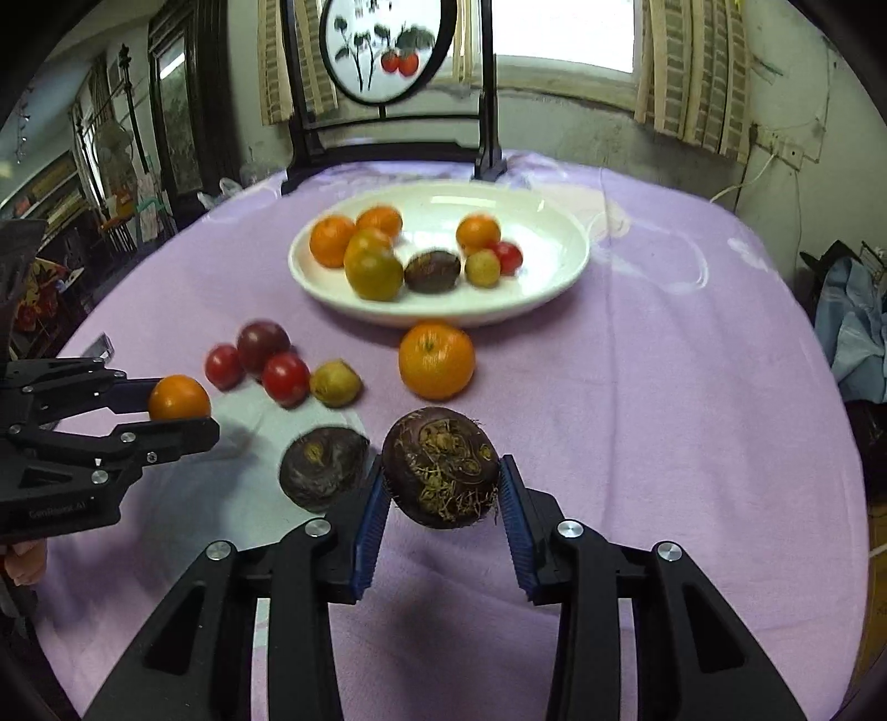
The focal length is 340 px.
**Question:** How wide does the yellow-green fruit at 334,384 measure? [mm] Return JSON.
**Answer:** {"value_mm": 27}

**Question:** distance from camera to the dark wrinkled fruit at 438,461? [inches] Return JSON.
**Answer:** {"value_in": 4}

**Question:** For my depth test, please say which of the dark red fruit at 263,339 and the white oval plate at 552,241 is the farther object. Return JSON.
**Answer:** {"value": "white oval plate"}

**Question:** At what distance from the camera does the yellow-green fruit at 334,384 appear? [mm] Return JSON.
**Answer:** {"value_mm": 180}

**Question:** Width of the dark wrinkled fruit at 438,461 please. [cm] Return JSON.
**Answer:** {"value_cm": 4}

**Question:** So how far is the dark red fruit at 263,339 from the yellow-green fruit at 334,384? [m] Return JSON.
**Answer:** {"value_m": 0.06}

